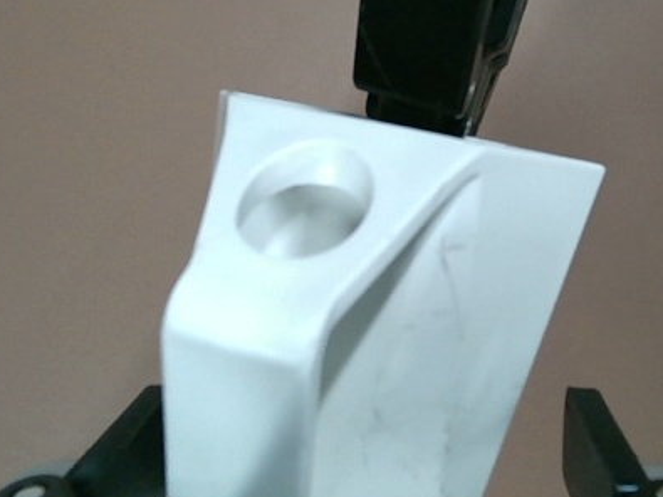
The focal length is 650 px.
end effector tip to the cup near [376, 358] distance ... 3 cm
